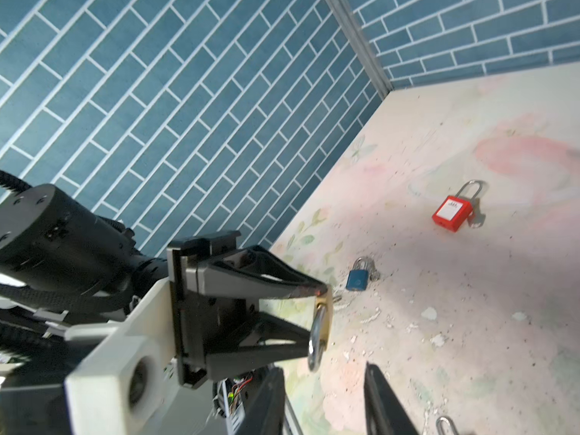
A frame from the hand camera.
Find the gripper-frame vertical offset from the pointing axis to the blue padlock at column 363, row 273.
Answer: Move 7.2 inches down.
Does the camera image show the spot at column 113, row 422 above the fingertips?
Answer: No.
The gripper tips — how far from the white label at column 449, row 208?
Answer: It's 15.1 inches.
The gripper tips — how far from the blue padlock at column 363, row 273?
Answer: It's 14.7 inches.
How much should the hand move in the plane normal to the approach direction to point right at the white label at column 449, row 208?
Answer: Shift 8.2 inches right and 2.6 inches down.
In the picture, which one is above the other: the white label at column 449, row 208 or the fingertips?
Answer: The white label at column 449, row 208 appears above the fingertips in the picture.
